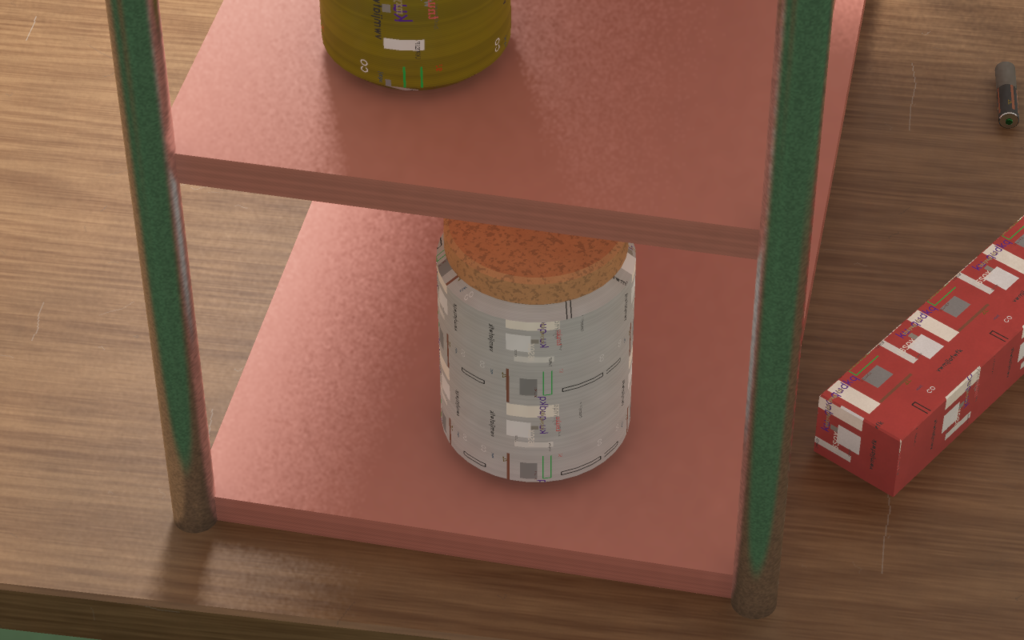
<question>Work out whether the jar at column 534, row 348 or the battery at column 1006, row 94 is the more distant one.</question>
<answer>battery</answer>
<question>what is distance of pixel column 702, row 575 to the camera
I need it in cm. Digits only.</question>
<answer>113.0</answer>
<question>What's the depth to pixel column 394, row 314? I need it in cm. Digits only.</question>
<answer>124.7</answer>
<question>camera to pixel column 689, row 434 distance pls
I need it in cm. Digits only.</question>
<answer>118.8</answer>
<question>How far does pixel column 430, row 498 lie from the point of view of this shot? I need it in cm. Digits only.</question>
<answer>116.0</answer>
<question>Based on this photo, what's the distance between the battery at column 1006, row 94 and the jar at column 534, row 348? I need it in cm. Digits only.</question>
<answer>38.8</answer>
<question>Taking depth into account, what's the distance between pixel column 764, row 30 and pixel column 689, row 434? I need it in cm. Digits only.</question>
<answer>19.8</answer>
